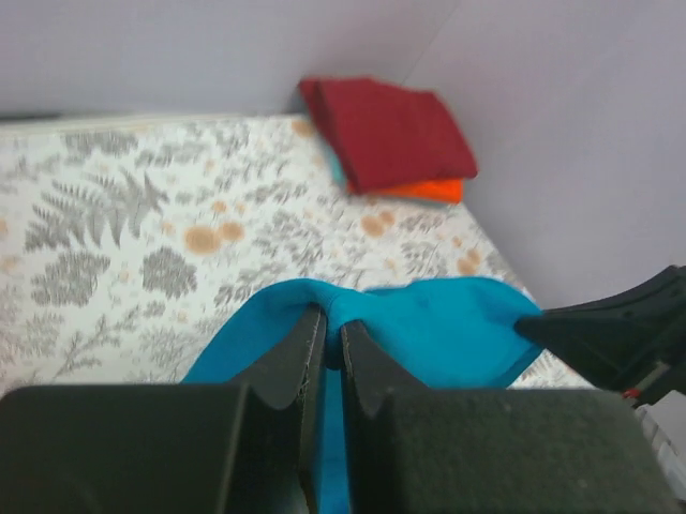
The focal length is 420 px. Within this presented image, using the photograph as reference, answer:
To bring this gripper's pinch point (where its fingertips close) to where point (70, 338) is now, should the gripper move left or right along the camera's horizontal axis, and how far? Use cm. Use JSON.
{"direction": "left", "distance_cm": 23.8}

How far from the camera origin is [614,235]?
664 mm

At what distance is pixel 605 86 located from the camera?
61.7 cm

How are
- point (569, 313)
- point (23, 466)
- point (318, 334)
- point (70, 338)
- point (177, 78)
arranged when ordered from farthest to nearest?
1. point (177, 78)
2. point (70, 338)
3. point (569, 313)
4. point (318, 334)
5. point (23, 466)

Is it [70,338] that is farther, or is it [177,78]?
[177,78]

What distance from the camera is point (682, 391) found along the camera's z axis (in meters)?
0.28

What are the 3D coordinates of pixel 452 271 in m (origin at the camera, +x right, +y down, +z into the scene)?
(0.191, 0.017, 0.678)

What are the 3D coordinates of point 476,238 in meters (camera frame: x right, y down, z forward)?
(0.255, -0.041, 0.755)

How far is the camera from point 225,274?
48.5cm

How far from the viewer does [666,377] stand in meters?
0.29

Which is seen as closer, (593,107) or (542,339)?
(542,339)

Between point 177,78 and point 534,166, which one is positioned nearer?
point 177,78

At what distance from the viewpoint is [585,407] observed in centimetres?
3.2

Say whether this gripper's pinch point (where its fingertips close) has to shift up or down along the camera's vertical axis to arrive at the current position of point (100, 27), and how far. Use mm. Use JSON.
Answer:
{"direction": "up", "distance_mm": 265}

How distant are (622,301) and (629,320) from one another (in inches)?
0.92

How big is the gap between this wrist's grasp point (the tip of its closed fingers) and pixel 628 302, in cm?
28.0

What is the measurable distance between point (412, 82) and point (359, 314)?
81.2cm

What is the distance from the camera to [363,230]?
2.068 ft

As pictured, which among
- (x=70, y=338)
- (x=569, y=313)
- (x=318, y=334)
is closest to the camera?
(x=318, y=334)

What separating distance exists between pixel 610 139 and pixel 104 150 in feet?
2.32

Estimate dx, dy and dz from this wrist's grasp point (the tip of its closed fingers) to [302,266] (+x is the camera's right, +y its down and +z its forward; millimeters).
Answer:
(-40, -11, 394)

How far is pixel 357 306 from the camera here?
138 mm

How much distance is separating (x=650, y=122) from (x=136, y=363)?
2.390 feet

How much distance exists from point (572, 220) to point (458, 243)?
19.3 cm

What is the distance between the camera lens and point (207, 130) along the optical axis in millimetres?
587

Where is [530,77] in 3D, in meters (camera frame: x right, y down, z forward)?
(0.322, -0.302, 0.685)

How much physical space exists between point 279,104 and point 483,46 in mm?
369
